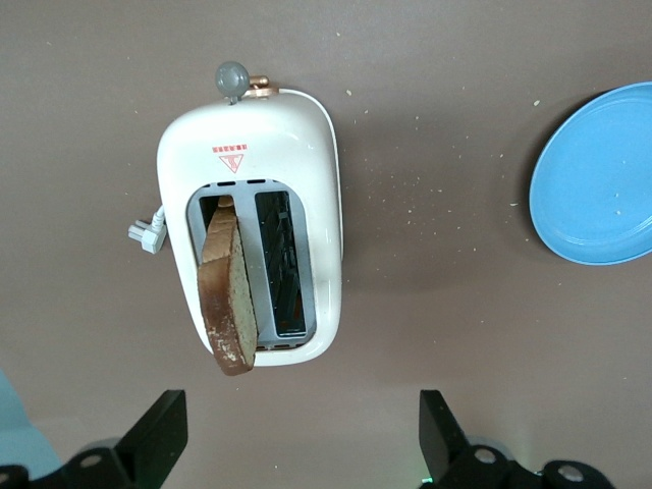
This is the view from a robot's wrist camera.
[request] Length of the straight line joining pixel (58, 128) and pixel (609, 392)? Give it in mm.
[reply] Around 794 mm, point to point.
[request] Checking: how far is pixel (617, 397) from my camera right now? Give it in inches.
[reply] Looks like 22.6 in.
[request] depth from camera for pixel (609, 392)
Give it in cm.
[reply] About 57.1 cm.
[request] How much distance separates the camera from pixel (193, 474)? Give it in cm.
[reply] Approximately 65.0 cm.
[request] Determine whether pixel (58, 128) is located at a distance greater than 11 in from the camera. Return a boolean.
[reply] true
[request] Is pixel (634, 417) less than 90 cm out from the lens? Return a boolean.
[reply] true
